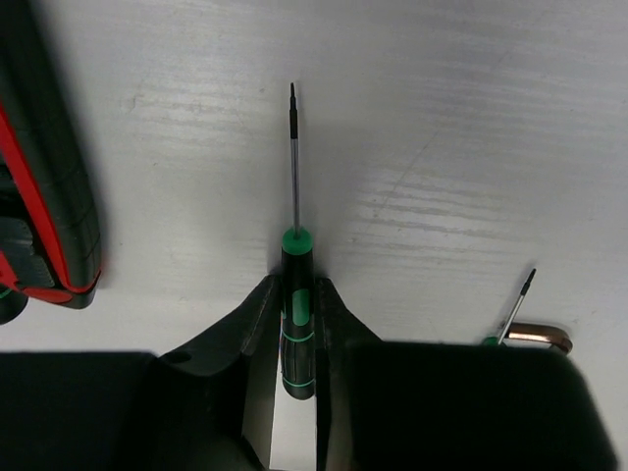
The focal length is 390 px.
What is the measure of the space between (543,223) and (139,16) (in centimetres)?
12.5

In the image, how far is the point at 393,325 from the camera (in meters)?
0.165

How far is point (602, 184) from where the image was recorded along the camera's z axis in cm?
10.9

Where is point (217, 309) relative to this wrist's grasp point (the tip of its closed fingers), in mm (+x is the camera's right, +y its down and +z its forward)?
(-34, 12, 14)

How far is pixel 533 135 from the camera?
9.9cm

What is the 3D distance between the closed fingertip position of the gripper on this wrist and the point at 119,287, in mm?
72

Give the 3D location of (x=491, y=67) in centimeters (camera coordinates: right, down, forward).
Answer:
(4.2, -4.0, 8.7)

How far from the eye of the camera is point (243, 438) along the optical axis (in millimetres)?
68

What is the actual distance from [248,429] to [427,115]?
0.083m

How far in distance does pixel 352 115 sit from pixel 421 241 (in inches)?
2.05

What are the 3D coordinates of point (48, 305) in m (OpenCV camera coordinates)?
(-0.115, 0.028, 0.167)

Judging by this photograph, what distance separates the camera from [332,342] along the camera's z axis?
8.2 cm

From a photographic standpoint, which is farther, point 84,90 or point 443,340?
point 443,340

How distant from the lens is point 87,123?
102mm

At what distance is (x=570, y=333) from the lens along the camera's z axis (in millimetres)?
164

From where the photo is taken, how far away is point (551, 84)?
0.089 meters

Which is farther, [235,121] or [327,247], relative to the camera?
[327,247]

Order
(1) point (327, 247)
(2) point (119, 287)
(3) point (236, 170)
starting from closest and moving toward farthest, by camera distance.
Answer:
(3) point (236, 170)
(1) point (327, 247)
(2) point (119, 287)

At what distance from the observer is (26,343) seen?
7.59 inches

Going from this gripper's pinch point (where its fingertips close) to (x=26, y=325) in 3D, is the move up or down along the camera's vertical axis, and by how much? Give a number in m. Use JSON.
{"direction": "down", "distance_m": 0.023}

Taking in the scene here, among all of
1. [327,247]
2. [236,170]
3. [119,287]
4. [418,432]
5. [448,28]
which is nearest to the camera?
[418,432]

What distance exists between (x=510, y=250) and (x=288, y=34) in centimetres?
9.9

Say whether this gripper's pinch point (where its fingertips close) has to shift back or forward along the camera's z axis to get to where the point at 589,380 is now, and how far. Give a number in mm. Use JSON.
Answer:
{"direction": "forward", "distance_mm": 45}

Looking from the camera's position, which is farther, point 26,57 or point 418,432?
point 26,57

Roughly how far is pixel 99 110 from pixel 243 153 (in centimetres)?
3.9

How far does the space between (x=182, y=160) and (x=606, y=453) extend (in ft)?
0.352

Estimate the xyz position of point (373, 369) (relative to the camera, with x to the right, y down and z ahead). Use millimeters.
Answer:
(5, 11, 33)
